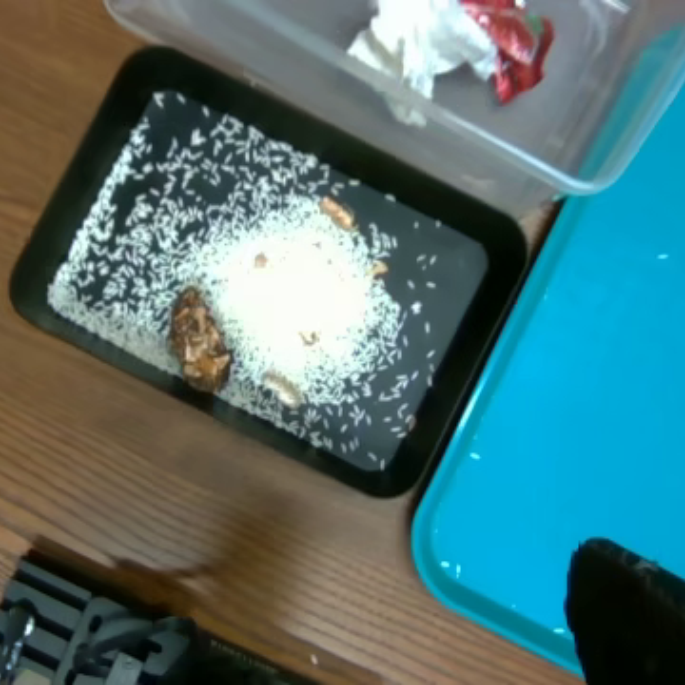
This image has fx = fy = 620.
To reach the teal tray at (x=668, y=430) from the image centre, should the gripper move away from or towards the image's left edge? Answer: away from
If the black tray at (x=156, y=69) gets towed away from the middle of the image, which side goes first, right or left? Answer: left
